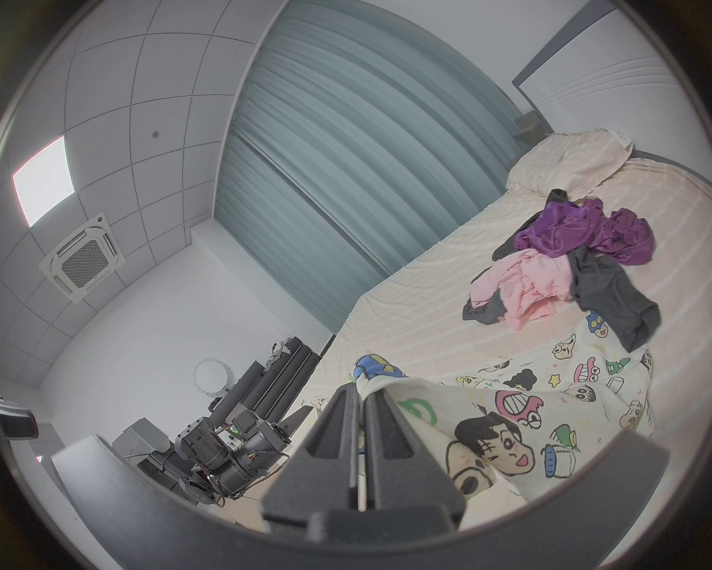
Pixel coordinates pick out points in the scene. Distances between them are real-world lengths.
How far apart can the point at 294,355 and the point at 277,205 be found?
1980 millimetres

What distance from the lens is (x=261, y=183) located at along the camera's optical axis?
1.935 m

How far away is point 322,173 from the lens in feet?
5.265

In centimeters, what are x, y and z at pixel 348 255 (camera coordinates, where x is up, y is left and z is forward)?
(32.1, 7.4, 201.3)

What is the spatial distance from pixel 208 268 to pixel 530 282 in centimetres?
367.0

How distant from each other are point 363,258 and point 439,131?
1.310 metres

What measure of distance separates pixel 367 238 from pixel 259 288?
187.6cm

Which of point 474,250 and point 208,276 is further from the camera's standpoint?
point 208,276

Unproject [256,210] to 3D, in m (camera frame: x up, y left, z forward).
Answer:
(0.964, 1.273, 2.224)

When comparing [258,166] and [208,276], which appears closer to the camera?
[258,166]

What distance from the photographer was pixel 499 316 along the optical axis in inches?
16.17

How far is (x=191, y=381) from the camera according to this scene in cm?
190.2

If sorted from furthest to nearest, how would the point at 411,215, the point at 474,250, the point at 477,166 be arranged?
the point at 411,215 > the point at 477,166 > the point at 474,250

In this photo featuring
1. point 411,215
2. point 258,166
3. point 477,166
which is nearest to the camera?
point 477,166

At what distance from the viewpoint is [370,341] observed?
964 millimetres

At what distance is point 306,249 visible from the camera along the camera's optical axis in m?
2.233

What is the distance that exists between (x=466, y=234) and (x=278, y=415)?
8.785ft

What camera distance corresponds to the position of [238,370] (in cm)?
232.0

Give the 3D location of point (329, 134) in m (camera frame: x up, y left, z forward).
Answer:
(1.283, 0.220, 1.365)

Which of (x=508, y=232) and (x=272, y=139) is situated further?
(x=272, y=139)

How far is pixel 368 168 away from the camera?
1428 mm

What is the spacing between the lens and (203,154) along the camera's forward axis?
165.4cm

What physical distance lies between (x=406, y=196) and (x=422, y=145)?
0.417 m
